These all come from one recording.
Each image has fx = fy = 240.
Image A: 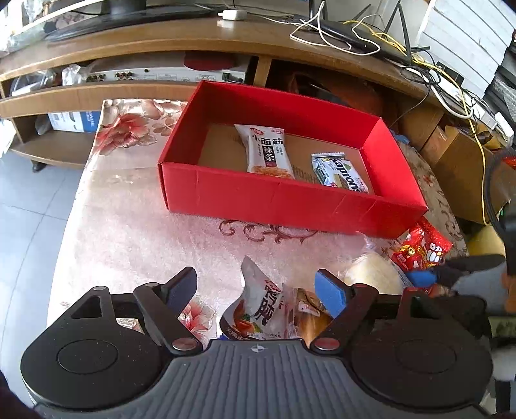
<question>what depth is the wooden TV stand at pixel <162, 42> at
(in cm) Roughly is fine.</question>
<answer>approx. 25 cm</answer>
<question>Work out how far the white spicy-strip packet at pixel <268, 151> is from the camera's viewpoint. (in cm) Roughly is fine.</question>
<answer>approx. 29 cm</answer>
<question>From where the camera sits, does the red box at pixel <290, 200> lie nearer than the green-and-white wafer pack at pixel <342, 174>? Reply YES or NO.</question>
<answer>YES</answer>
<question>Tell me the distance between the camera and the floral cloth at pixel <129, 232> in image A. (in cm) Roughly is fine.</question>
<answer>approx. 22 cm</answer>
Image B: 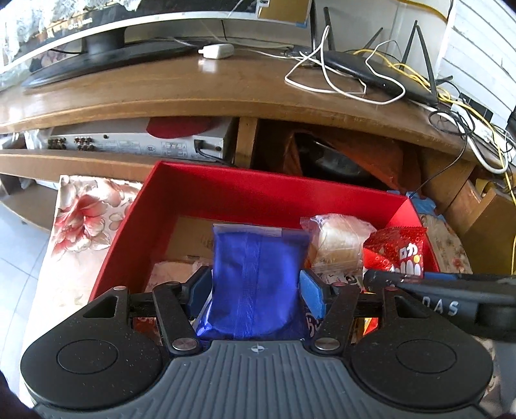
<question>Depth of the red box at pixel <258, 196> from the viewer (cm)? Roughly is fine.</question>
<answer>approx. 25 cm</answer>
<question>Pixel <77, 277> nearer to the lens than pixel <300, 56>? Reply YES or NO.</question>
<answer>YES</answer>
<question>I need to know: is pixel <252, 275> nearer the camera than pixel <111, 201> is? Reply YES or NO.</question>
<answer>YES</answer>
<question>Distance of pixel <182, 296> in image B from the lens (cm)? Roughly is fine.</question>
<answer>approx. 10 cm</answer>
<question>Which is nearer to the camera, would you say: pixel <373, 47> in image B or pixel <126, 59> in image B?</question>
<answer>pixel <126, 59> in image B</answer>
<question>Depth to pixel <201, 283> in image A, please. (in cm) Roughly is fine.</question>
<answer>approx. 21 cm</answer>
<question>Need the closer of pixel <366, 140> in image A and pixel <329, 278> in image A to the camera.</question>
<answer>pixel <329, 278> in image A</answer>
